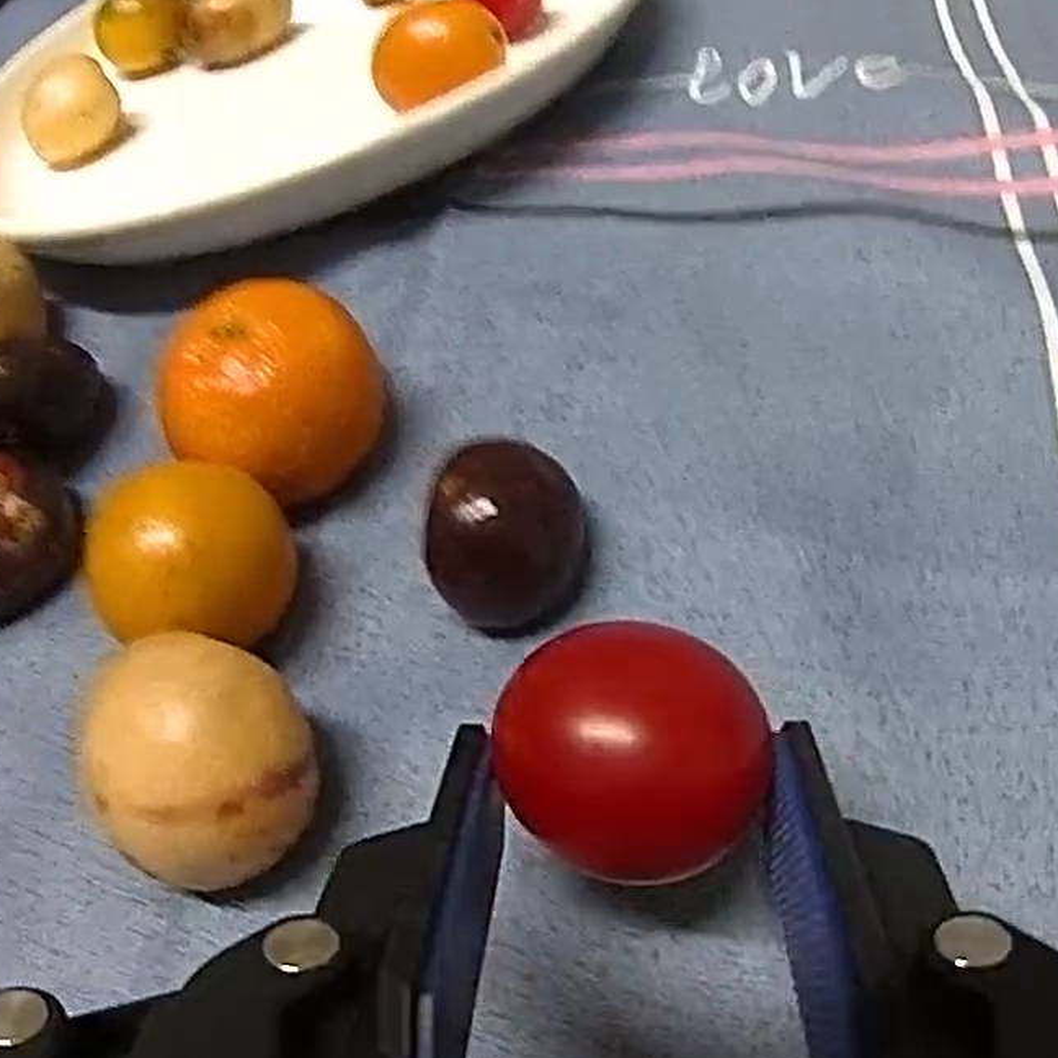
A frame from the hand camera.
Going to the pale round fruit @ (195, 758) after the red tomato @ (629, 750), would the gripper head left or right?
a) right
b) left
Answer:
b)
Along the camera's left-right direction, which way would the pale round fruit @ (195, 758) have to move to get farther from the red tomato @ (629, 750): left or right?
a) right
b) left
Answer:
b)
